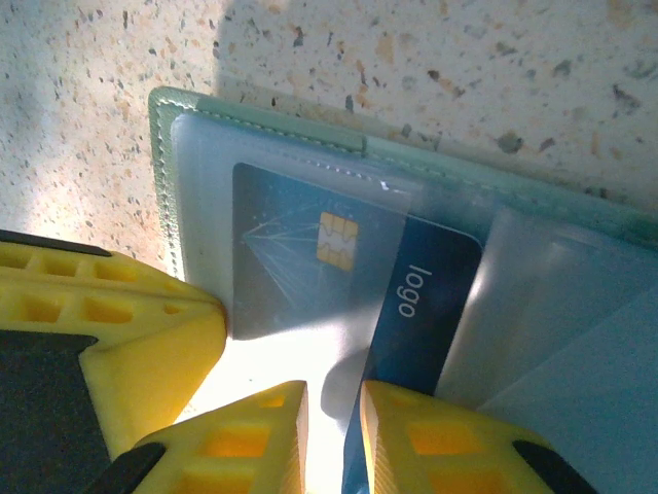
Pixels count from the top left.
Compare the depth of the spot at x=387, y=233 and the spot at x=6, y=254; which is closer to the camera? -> spot at x=387, y=233
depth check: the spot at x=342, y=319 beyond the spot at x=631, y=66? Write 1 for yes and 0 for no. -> 1
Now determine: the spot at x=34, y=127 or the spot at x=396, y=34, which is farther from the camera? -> spot at x=34, y=127
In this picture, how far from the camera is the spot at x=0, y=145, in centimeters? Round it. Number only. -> 18
